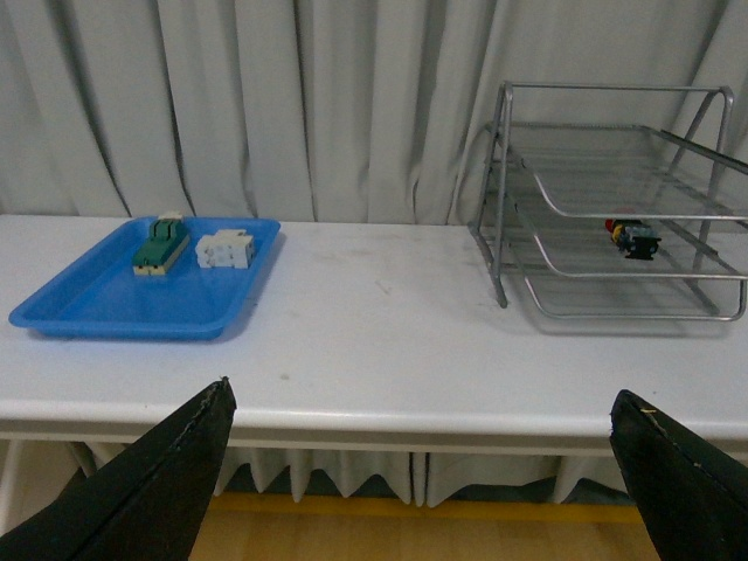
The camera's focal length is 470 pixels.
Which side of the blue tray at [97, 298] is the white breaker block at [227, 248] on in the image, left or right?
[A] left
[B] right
B
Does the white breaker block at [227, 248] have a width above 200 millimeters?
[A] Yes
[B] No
B
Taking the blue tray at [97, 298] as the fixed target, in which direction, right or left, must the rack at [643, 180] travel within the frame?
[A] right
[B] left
B
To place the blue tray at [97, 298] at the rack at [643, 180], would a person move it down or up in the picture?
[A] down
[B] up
B
